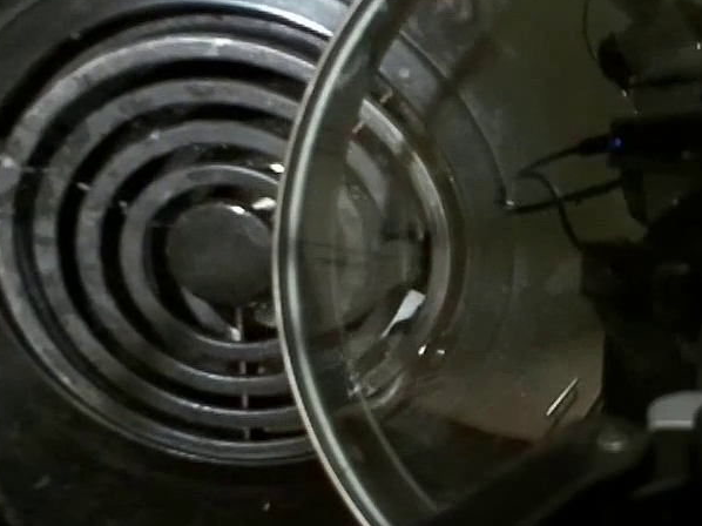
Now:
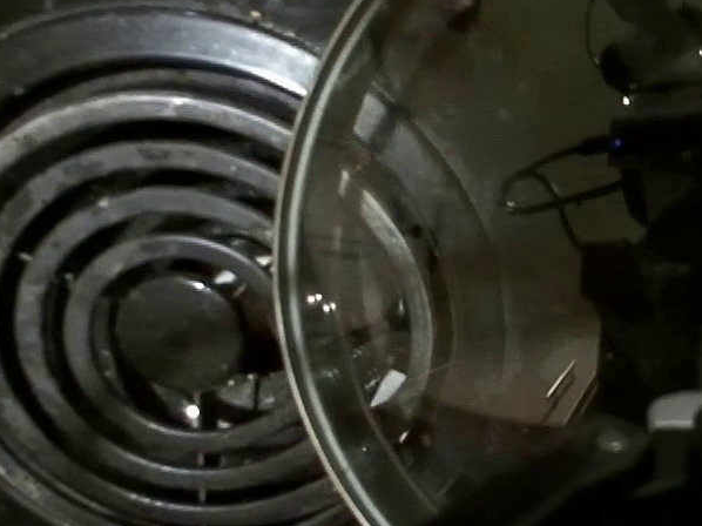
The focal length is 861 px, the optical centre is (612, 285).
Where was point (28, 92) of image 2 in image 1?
[84, 36]
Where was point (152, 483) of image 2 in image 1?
[200, 389]
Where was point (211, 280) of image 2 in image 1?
[251, 205]
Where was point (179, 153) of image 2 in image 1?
[221, 89]
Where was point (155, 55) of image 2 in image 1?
[197, 1]
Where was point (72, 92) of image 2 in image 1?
[122, 35]
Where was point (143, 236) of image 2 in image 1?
[191, 165]
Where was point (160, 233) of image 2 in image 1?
[205, 162]
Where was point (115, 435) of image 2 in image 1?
[167, 346]
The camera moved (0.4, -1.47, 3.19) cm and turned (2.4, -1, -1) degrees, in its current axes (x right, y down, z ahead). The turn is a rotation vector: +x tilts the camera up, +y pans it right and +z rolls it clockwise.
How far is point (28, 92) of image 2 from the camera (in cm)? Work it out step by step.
Match in image 1: (84, 36)
Lens distortion: small
With the camera's turn undone = (84, 36) rotated by (-2.4, 1, 1) degrees = (114, 68)
Shift in x = 114 − 28 = 86 px
Pixels from centre = 114 − 612 = -498 px
Depth = (focal length × move right − pixels from centre × move ahead) ÷ shift = (861 × 0.4 − (-498) × 3.19) ÷ 86 = (344.4 − (-1588.62)) ÷ 86 = 1933.02 ÷ 86 = 22.5 cm
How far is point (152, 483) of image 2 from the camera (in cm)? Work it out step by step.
Match in image 1: (200, 389)
Lens distortion: small
With the camera's turn undone = (200, 389) rotated by (-2.4, 1, 1) degrees = (214, 418)
Shift in y = 418 − 483 = -65 px
Pixels from centre = 418 − 285 = 133 px
Depth = (focal length × move down − pixels from centre × move ahead) ÷ shift = (861 × (-1.47) − 133 × 3.19) ÷ (-65) = (-1265.67 − 424.27) ÷ (-65) = -1689.94 ÷ (-65) = 26.0 cm
